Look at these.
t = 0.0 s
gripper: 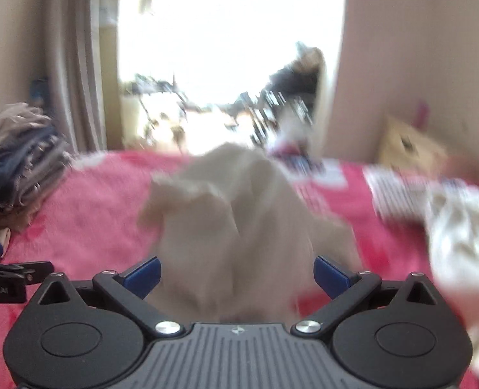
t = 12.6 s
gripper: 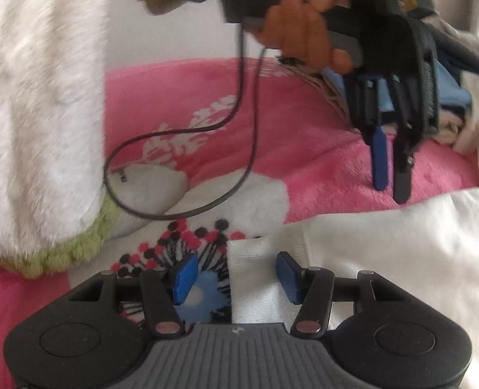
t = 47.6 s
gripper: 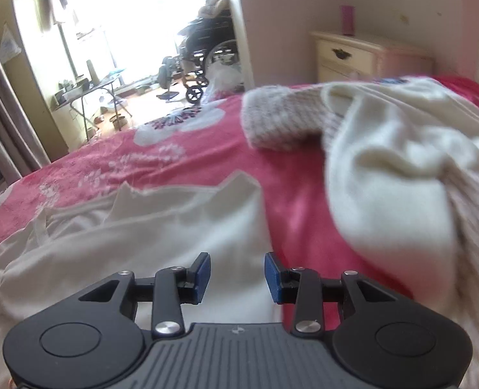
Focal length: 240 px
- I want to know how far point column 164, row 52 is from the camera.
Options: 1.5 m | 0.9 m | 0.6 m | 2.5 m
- 2.5 m
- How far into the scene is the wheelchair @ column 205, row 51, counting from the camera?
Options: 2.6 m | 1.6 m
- 1.6 m
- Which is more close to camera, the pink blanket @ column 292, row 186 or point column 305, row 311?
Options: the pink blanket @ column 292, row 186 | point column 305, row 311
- point column 305, row 311
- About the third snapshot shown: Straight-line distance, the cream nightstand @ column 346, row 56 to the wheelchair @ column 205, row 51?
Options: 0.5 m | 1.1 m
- 1.1 m
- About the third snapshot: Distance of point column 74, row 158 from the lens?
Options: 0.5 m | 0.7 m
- 0.5 m
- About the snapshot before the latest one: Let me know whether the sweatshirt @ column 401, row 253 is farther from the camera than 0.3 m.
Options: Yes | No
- No
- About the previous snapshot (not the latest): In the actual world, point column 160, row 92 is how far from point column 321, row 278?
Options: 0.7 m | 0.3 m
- 0.3 m
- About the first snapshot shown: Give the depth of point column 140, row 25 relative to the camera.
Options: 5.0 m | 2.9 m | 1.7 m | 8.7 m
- 1.7 m
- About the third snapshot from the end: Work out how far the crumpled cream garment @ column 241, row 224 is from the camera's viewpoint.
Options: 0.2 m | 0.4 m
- 0.2 m
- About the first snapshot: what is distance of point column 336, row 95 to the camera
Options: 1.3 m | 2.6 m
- 1.3 m
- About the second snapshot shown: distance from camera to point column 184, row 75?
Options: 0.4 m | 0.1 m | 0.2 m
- 0.4 m
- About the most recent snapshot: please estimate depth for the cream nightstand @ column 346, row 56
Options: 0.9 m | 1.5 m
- 0.9 m
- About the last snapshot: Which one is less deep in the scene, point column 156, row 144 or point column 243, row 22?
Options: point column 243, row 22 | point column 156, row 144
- point column 156, row 144
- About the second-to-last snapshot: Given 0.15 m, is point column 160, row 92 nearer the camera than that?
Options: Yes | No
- No
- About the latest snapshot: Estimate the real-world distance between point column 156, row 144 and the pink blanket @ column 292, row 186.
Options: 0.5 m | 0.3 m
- 0.3 m
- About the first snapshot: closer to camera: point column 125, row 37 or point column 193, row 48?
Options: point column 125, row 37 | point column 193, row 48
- point column 125, row 37
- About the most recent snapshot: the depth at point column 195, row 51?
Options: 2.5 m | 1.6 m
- 1.6 m
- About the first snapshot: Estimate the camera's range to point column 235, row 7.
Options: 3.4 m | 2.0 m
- 2.0 m
